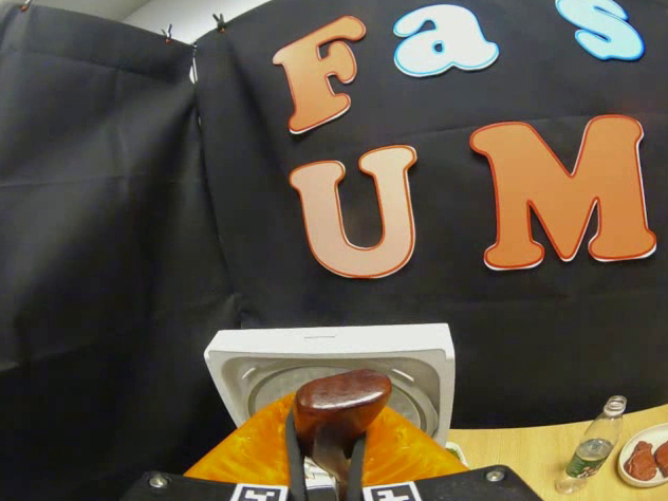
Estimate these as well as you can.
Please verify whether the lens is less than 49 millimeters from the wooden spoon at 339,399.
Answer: no
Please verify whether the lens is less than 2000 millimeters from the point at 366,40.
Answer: yes
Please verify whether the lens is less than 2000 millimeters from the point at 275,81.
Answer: yes
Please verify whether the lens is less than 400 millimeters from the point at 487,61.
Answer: no
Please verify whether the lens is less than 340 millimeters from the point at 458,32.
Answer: no
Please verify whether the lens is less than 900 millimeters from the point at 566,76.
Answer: yes
